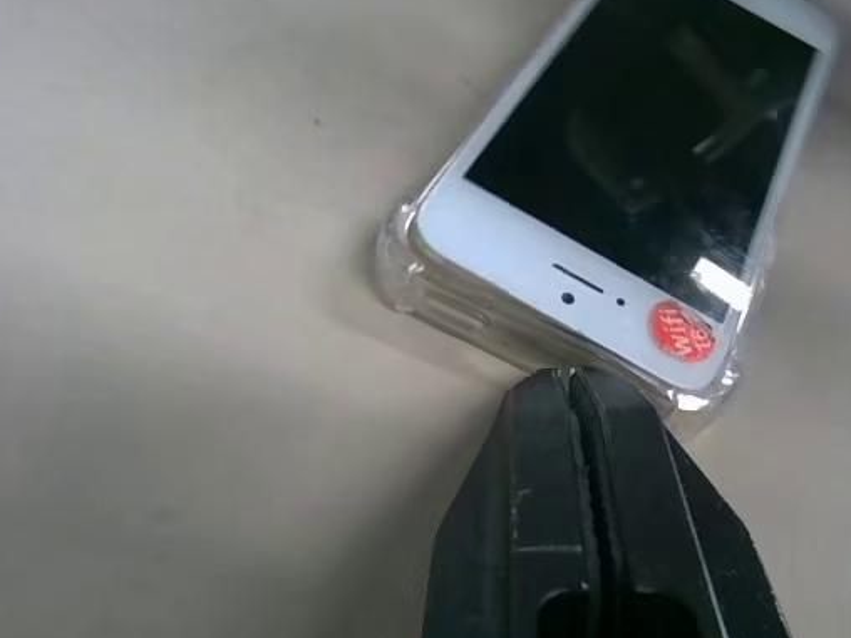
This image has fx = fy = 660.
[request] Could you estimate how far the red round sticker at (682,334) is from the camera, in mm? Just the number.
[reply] 106
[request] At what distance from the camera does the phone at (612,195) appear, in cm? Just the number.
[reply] 11.6
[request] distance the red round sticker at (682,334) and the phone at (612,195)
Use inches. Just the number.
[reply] 1.1
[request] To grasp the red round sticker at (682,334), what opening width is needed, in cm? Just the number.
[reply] 1.1
